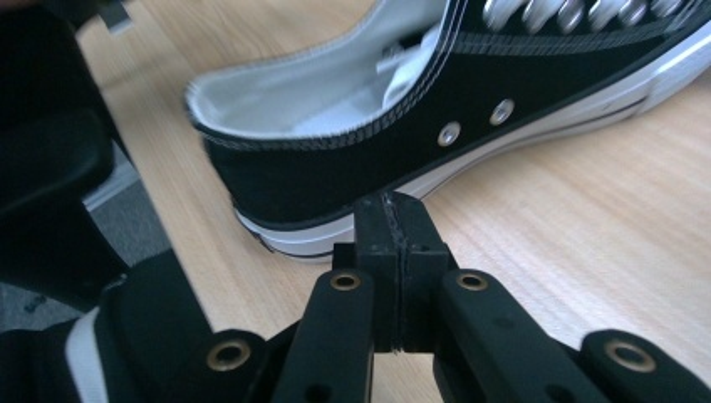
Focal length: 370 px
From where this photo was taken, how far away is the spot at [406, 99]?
116 mm
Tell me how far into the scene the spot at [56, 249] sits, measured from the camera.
300 mm
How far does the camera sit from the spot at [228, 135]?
116 mm
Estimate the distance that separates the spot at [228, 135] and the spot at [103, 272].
316 mm
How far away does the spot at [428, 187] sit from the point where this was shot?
150 mm
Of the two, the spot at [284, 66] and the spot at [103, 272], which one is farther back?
the spot at [103, 272]
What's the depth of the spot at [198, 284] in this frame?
169 mm
